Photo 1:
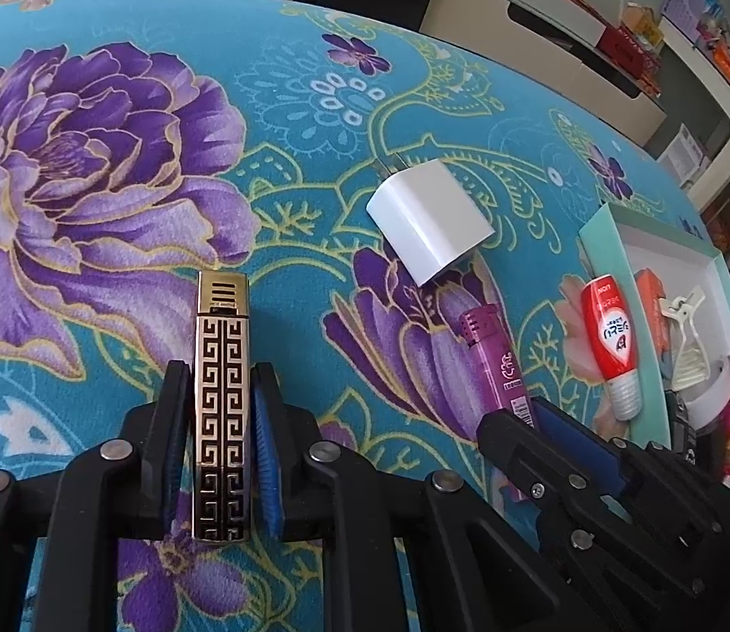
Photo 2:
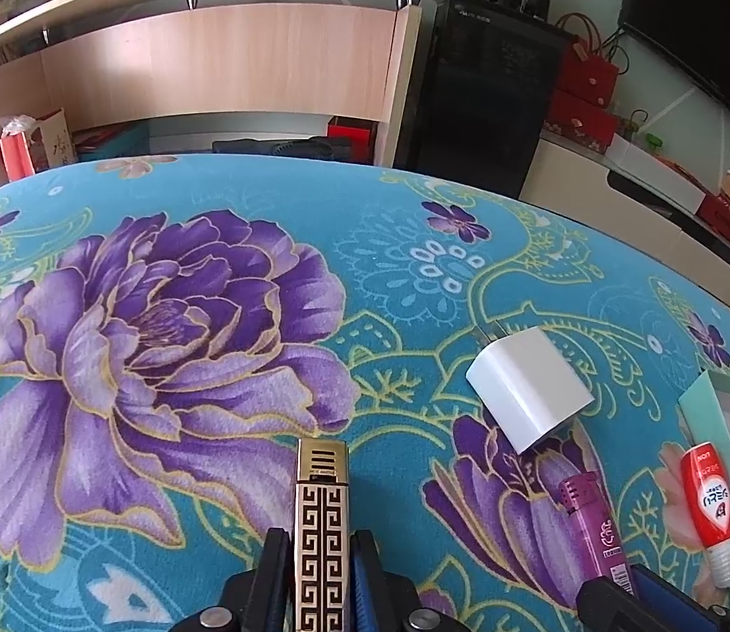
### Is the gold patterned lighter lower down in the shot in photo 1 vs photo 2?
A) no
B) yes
A

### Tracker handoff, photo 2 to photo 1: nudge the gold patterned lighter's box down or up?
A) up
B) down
A

